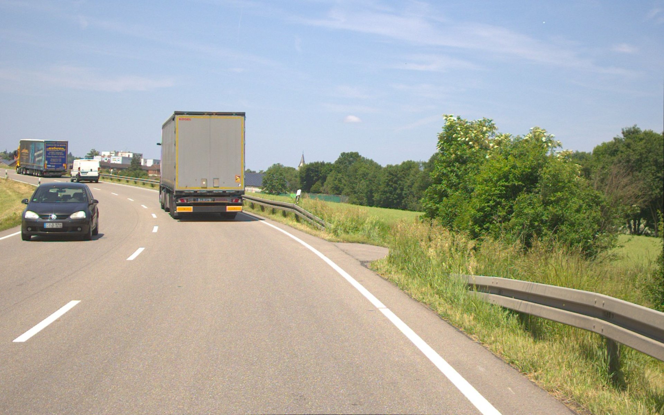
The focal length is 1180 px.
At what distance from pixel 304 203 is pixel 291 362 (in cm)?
3179

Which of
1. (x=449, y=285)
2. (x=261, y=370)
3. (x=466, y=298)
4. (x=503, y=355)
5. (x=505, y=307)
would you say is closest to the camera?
(x=261, y=370)

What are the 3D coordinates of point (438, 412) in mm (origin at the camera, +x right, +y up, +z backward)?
(727, -1397, -7951)

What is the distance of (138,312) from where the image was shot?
1412 centimetres

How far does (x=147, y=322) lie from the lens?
42.7ft

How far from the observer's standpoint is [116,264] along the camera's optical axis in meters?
21.7

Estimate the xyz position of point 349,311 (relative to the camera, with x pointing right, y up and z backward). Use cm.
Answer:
(23, -128, -1418)

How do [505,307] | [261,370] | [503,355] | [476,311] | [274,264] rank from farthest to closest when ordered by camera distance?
[274,264], [476,311], [505,307], [503,355], [261,370]

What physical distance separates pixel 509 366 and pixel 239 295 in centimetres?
664

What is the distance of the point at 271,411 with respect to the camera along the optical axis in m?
7.93

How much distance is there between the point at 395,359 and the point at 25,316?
515cm

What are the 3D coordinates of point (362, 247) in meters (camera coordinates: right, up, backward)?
(0.75, -0.99, -26.97)

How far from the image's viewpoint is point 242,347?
1105cm

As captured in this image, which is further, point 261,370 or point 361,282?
point 361,282

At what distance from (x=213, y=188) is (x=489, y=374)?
3280 cm

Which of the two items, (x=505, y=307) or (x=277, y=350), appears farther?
(x=505, y=307)

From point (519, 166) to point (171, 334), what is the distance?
66.1ft

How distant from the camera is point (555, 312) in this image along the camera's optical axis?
416 inches

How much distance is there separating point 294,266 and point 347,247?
5.81 meters

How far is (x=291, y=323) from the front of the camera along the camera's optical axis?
12.9 m

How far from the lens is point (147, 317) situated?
13439 millimetres

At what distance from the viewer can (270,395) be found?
865cm

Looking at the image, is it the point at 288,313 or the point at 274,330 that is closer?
the point at 274,330
